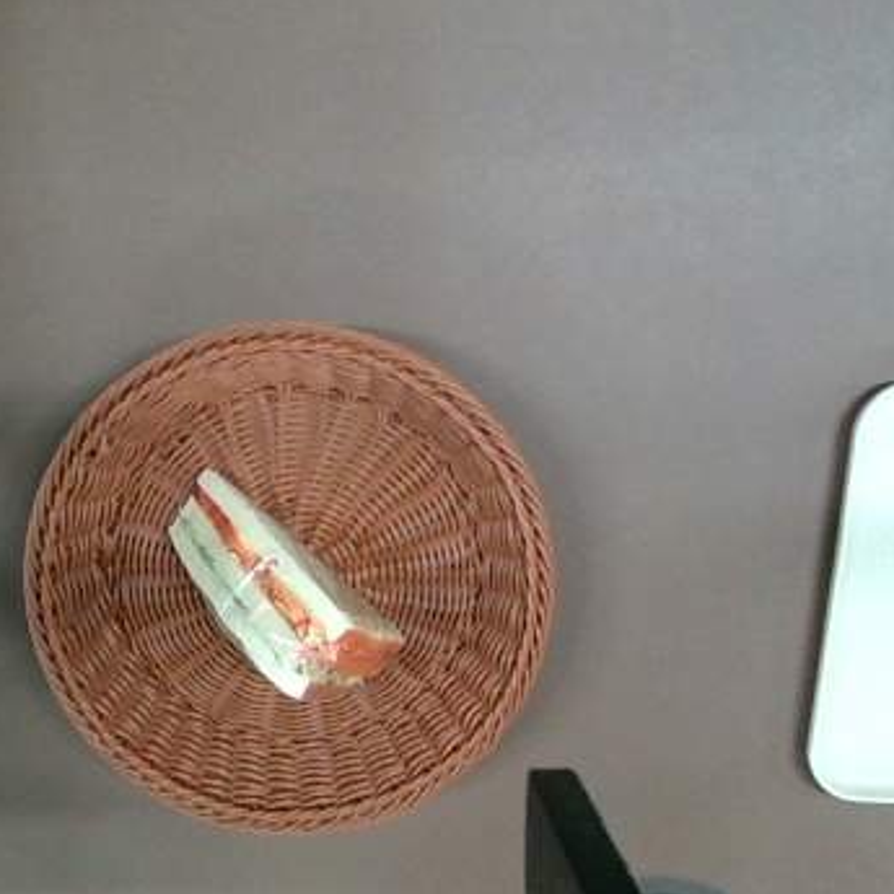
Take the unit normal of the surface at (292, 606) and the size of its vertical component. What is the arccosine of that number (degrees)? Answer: 44
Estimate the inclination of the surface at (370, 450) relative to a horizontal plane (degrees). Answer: 6
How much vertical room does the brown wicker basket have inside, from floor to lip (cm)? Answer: 4
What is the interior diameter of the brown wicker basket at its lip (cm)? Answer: 28
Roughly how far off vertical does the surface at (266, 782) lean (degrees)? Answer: 36
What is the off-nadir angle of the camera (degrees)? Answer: 11
